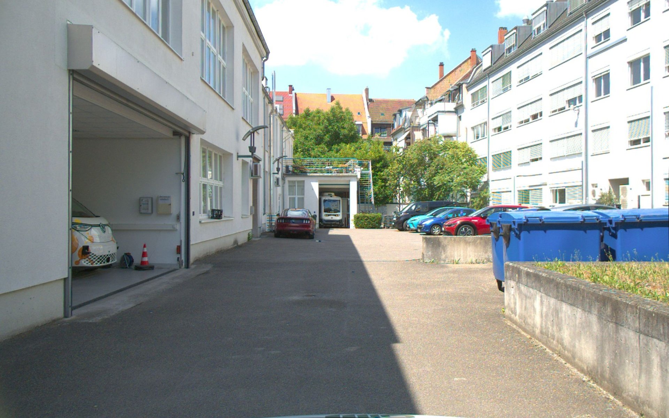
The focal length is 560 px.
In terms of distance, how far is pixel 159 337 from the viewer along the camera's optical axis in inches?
253

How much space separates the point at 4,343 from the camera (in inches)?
238

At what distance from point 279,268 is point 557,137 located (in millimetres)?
29642

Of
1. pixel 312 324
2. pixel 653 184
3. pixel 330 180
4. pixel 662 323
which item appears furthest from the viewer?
pixel 330 180

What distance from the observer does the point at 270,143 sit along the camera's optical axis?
34.7 metres

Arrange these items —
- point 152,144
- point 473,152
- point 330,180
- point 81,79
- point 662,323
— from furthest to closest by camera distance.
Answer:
point 473,152 → point 330,180 → point 152,144 → point 81,79 → point 662,323

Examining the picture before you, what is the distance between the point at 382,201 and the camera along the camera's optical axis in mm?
54231

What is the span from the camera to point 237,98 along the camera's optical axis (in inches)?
812

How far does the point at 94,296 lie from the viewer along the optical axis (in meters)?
9.21

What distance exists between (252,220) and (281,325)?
17.2 metres

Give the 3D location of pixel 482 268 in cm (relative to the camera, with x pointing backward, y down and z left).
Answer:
(-1299, 138, -330)

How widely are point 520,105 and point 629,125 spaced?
44.7ft

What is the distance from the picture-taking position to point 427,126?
6577cm

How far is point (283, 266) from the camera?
543 inches

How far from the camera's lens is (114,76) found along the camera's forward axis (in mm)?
8386

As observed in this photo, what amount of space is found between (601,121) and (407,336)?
3056cm

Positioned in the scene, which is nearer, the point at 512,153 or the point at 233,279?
the point at 233,279

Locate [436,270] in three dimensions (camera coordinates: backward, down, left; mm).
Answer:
(-12770, 1402, -2184)

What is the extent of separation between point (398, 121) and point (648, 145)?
4985 centimetres

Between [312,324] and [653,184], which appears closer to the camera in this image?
[312,324]

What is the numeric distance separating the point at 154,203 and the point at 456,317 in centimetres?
896

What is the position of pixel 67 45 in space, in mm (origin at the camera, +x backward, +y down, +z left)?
(-7422, -2015, 3592)

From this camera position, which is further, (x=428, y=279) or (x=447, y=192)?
(x=447, y=192)
